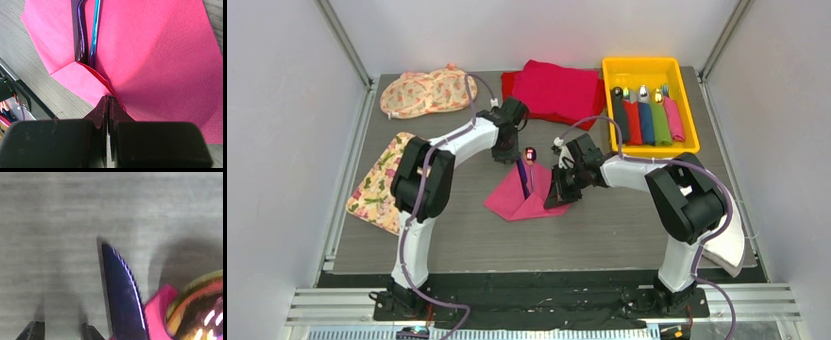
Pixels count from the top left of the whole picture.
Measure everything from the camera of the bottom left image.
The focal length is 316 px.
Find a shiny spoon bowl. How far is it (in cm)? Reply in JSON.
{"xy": [213, 305], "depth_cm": 12.2}
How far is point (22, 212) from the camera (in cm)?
12.9
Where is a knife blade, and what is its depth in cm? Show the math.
Position in the image: (124, 311)
Endpoints: (107, 310), (141, 303)
Apparent size = √((141 − 107)² + (310 − 303)²) = 35 px
True size ≈ 1.6 cm
Depth = focal length × true size ÷ apparent size = 316 × 1.6 ÷ 35 = 14.4 cm
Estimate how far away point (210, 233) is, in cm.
13.6
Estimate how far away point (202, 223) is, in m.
0.13
